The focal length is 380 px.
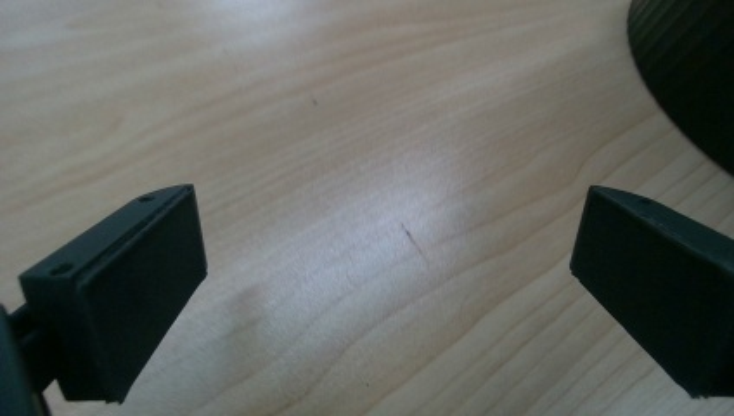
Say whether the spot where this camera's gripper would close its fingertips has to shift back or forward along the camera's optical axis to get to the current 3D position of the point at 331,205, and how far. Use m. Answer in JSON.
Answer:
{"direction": "forward", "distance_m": 0.035}

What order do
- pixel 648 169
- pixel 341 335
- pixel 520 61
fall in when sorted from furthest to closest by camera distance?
pixel 520 61
pixel 648 169
pixel 341 335

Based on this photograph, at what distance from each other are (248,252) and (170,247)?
0.179ft

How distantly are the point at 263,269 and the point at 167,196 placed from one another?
2.17 inches

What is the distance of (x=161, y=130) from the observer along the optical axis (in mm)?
150

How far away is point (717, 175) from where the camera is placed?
16.6 centimetres

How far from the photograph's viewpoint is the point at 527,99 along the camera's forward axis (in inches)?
6.90

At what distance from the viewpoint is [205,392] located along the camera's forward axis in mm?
112

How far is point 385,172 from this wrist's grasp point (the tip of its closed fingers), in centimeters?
4.4

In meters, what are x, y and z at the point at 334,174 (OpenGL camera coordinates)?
(-0.013, 0.013, -0.149)

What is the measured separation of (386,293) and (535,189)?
0.077 m

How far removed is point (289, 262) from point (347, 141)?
0.056m

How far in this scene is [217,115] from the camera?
155 mm

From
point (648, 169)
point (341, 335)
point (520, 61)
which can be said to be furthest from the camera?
point (520, 61)

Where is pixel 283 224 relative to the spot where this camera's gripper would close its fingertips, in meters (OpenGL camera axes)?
(-0.035, -0.011, -0.030)

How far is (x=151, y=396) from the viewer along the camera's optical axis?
4.37 inches

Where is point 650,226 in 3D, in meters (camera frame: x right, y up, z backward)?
(0.055, -0.003, -0.072)

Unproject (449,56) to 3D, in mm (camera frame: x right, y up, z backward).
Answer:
(40, 74, -183)

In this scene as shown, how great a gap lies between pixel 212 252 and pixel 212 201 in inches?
0.77

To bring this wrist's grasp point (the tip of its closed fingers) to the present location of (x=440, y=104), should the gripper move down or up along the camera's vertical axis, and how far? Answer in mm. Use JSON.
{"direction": "up", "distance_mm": 42}

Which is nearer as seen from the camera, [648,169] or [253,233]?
[253,233]

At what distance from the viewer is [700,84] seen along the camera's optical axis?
162 mm

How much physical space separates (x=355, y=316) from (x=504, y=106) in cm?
11.6

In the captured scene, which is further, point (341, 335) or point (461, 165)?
point (461, 165)

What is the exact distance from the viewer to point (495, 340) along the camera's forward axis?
0.127 meters

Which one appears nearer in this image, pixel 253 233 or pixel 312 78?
pixel 253 233

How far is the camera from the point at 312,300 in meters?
0.127
